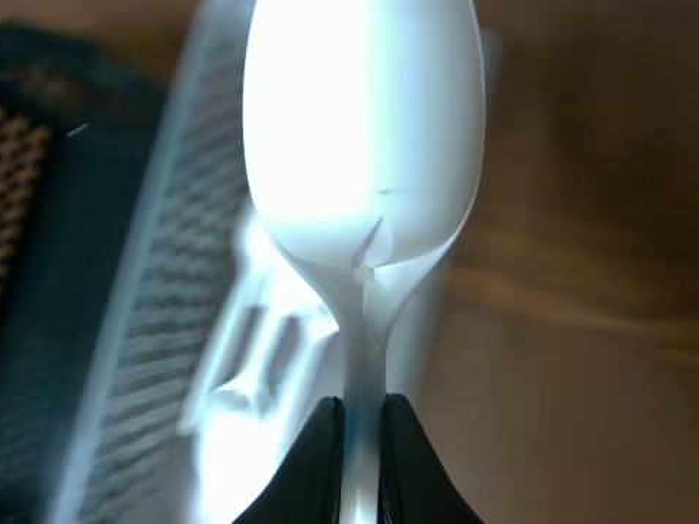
1. Let me know whether the point at (555,415) is farther from the camera than 20 centimeters.
A: Yes
B: No
A: Yes
2. distance from camera to the point at (619,227)?
A: 4 centimeters
B: 7 centimeters
C: 13 centimeters
D: 26 centimeters
D: 26 centimeters
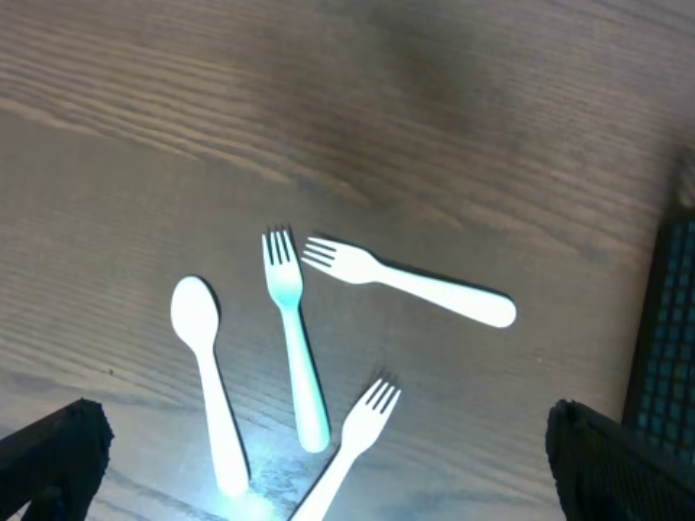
3. Let me know whether the point at (215,375) is farther from the camera than 51 centimeters.
A: Yes
B: No
B: No
4. distance from camera to the point at (514,410)?
A: 35 centimeters
B: 55 centimeters
A: 35 centimeters
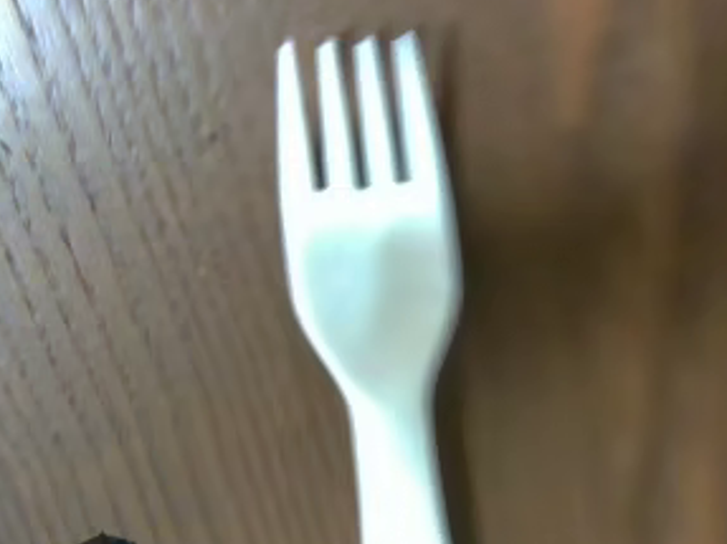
5. Let me know whether the point at (505,451) is farther from the camera than 20 centimeters.
A: No
B: Yes
A: No
6. distance from camera to the point at (317,51)?
A: 21 centimeters
B: 13 centimeters
B: 13 centimeters
